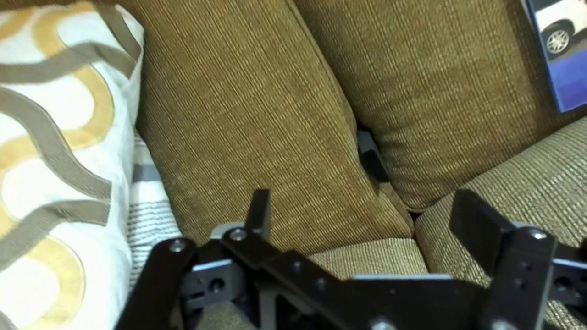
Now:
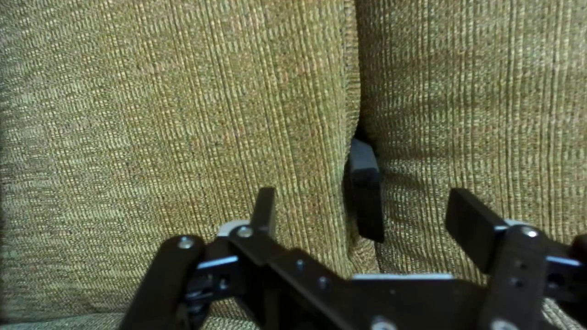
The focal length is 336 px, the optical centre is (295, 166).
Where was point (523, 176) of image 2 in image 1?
[449, 122]
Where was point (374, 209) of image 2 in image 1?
[380, 167]
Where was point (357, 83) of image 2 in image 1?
[347, 106]
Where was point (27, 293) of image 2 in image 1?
hidden
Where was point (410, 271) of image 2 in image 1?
[414, 191]
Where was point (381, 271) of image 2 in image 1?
[400, 197]
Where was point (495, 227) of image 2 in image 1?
on the gripper
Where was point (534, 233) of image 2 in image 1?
on the gripper
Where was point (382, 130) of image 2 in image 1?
[370, 121]
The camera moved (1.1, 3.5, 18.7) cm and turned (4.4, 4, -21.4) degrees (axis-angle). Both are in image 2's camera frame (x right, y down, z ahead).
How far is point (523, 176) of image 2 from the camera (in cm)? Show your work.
Same point in image 1: (449, 122)
Lens distortion: small
Without the rotation = (449, 122) rotated by (-4.4, -4, 21.4) degrees = (422, 201)
Disparity in x = 422 - 523 = -101 px
Pixels from centre = 422 - 295 = 127 px
Depth = (focal length * move right - pixels from centre * move ahead) / disparity = (336 * 1.1 - 127 * 18.7) / (-101) = (369.6 - 2374.9) / (-101) = -2005.3 / (-101) = 19.9 cm
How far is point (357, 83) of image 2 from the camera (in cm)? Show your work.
Same point in image 1: (347, 106)
Lens distortion: small
Without the rotation = (347, 106) rotated by (-4.4, -4, 21.4) degrees = (337, 151)
Disparity in y = 151 - 83 = 68 px
Pixels from centre = 151 - 166 = -15 px
Depth = (focal length * move down - pixels from centre * move ahead) / disparity = (336 * 3.5 - (-15) * 18.7) / 68 = (1176 - (-280.5)) / 68 = 1456.5 / 68 = 21.4 cm
